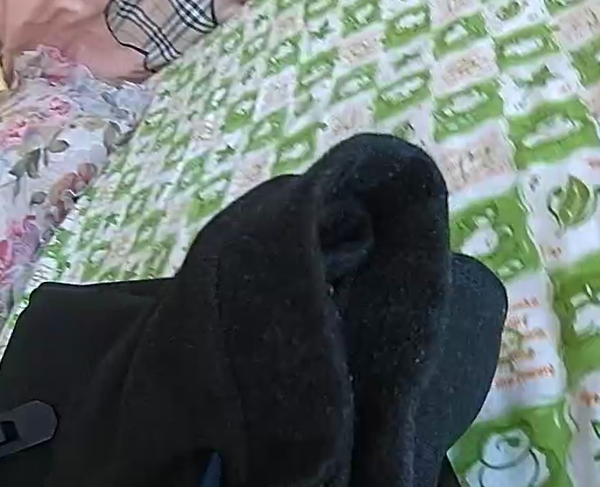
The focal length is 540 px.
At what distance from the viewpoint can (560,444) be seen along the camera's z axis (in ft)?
0.430

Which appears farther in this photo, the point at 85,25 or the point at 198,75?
the point at 85,25

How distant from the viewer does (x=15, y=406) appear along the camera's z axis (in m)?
0.215

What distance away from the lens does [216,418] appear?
0.356 ft

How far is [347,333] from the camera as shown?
4.08 inches

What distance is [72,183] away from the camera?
24.86 inches

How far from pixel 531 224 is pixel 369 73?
8.25 inches

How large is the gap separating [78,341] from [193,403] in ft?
0.404

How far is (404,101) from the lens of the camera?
12.15 inches

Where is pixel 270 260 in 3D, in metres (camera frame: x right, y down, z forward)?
(-0.006, 0.003, 0.109)

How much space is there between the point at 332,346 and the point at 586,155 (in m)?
0.154

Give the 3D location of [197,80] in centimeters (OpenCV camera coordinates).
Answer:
(-11.1, -18.1, 56.7)

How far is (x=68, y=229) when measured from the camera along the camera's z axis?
1.912ft

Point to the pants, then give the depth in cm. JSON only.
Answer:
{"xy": [322, 344], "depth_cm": 9.6}

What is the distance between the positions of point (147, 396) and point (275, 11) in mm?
480

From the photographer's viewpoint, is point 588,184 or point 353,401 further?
point 588,184

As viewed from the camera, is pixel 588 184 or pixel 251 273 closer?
pixel 251 273

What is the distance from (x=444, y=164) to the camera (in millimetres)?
247
